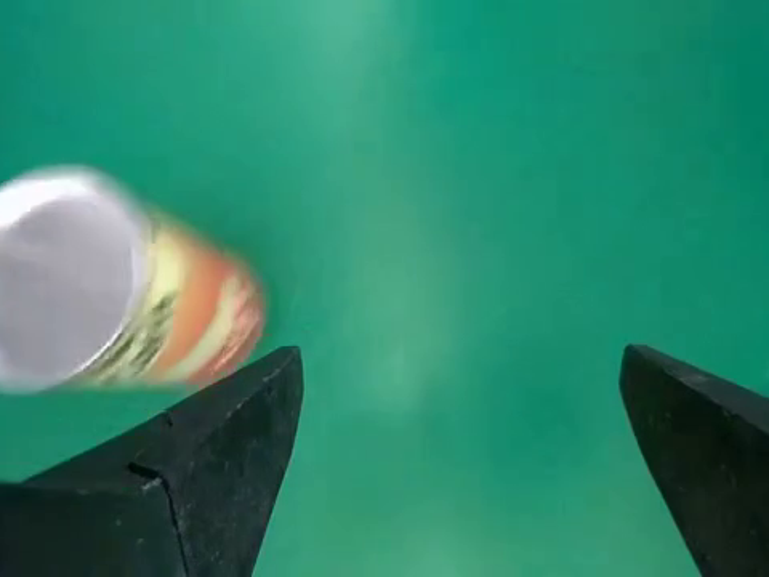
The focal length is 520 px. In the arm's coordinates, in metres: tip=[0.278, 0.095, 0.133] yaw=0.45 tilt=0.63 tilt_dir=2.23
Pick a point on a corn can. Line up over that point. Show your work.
Corn can: at (77, 281)
Where the gripper would land: (493, 399)
Gap right in the picture ≈ -0.124 m
Gap up in the picture ≈ 0.031 m
Picture right, in the arm's axes = (cos(yaw), sin(yaw)) = (cos(0.45), sin(0.45)) = (0.900, 0.435)
Picture up, in the arm's axes = (-sin(yaw), cos(yaw)) = (-0.435, 0.900)
Move = gap right × picture right + gap up × picture up = -0.124 × (0.900, 0.435) + 0.031 × (-0.435, 0.900) = (-0.125, -0.026) m
Target = tip + move = (0.278, 0.095) + (-0.125, -0.026) = (0.153, 0.069) m
Length of the move = √((-0.125)² + (-0.026)²) = 0.128 m
Lined up before moving (within 0.02 m)? 0.128 ≥ 0.02, so no
